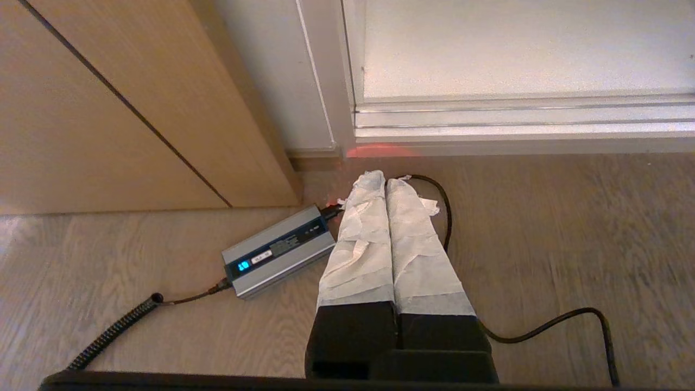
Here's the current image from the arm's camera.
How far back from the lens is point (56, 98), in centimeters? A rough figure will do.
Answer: It's about 47 cm away.
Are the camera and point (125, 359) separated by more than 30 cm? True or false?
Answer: True
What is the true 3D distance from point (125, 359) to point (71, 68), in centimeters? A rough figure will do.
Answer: 58 cm or so.
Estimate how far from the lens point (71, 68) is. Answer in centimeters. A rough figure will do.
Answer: Maybe 42 cm.
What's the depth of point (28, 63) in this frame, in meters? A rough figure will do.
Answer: Approximately 0.42 m.
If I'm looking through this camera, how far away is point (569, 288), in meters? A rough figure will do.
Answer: I'd estimate 0.69 m.
